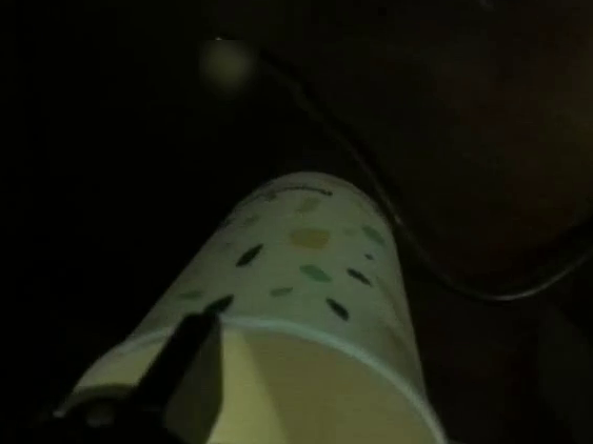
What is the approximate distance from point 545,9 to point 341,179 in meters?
0.08

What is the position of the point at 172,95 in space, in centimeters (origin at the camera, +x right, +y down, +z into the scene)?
(-4.1, -4.1, 25.1)

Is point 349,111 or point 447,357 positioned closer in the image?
point 349,111

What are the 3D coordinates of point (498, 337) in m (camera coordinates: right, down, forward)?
(0.070, 0.041, 0.276)

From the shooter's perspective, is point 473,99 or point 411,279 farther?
point 411,279

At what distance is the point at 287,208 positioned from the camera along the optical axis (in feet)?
0.72

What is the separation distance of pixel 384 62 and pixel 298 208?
55 millimetres

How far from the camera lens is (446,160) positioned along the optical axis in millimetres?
249

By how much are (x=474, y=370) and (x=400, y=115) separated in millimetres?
101

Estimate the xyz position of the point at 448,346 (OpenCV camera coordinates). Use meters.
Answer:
(0.054, 0.045, 0.281)

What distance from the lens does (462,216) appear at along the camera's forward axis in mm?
257

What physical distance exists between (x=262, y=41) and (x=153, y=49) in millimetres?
36

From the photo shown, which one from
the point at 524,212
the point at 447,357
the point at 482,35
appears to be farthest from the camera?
the point at 447,357

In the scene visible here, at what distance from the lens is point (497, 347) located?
0.912 feet

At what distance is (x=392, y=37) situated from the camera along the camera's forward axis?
23.4 cm

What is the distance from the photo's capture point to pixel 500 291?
268 mm

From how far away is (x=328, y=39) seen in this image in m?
0.24

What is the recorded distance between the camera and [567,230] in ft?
0.83

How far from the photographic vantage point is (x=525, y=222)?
25.5 centimetres

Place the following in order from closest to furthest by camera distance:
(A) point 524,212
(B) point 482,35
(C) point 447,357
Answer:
1. (B) point 482,35
2. (A) point 524,212
3. (C) point 447,357

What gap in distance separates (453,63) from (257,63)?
5.9 cm

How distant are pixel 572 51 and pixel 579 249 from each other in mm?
66

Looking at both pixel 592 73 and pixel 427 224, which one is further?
pixel 427 224
